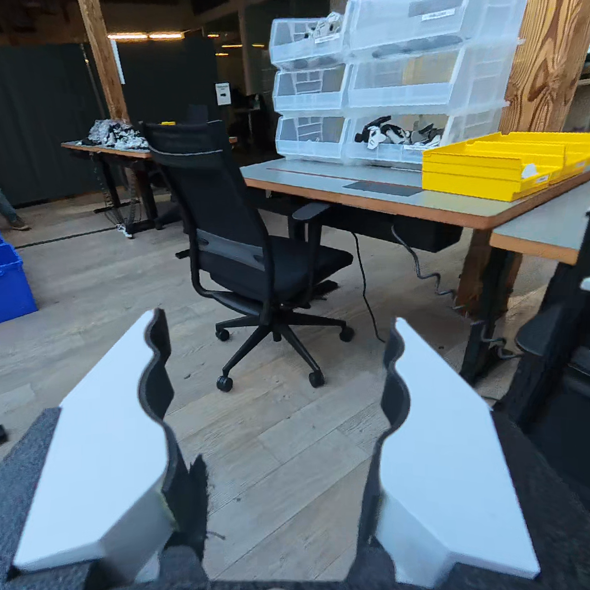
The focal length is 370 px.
### In three-dimensional space, how far apart are the spot at pixel 81,277 and the spot at pixel 543,272 in m?
3.15 m

### Which is farther from the spot the photo was taken from, the spot at pixel 81,277 or the spot at pixel 420,565?
the spot at pixel 81,277

### From where this photo was taken, how far away is the spot at pixel 543,272 in m?
2.38 m

### Under 2 m from the camera, the spot at pixel 440,106?
yes

### I need to know which is nearer the camera, the spot at pixel 292,259 or the spot at pixel 246,233.
the spot at pixel 246,233

